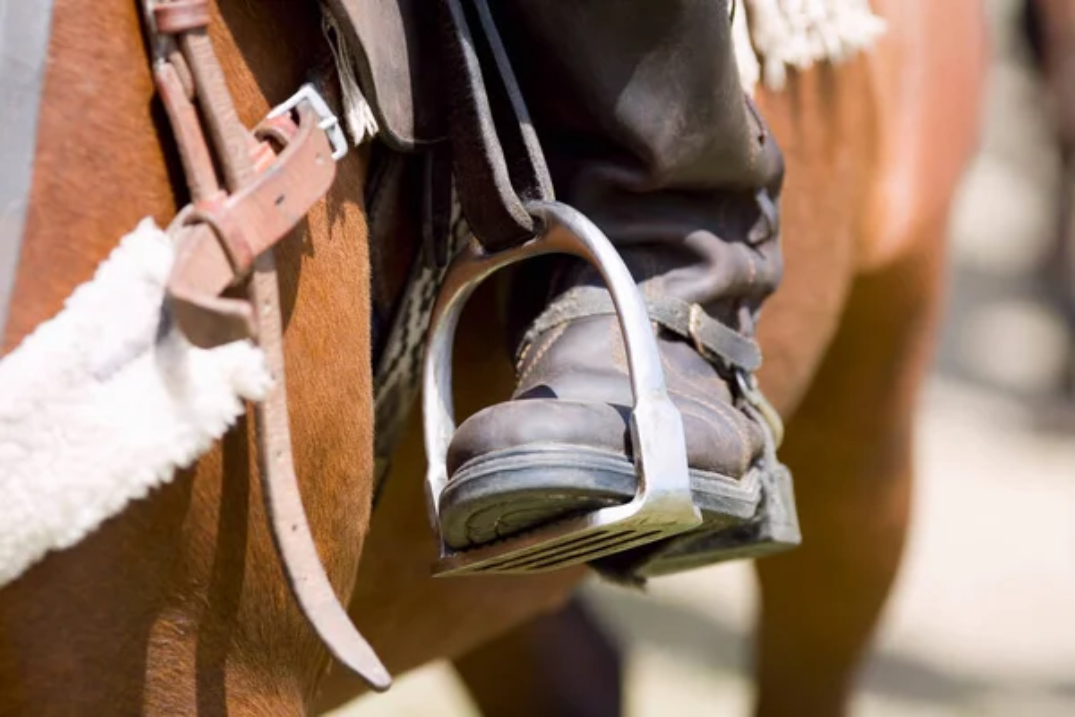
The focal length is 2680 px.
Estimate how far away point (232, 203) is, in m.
0.993
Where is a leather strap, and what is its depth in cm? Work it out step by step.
Location: (662, 316)
Opposite edges: (550, 305), (756, 345)
Apparent span = sqrt((756 - 550)^2 + (345 - 305)^2) = 210 px
Physical span ≈ 9.7 cm
Distance from the camera = focal length * physical span / apparent span = 2680 * 9.7 / 210 = 123.8 cm
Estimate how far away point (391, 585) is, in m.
1.386
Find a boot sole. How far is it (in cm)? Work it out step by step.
Location: (568, 493)
Opposite edges: (443, 493), (762, 490)
Apparent span = sqrt((762 - 443)^2 + (493 - 490)^2) = 319 px
Physical span ≈ 13.4 cm
Distance from the camera = focal length * physical span / apparent span = 2680 * 13.4 / 319 = 112.6 cm
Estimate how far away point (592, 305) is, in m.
1.208
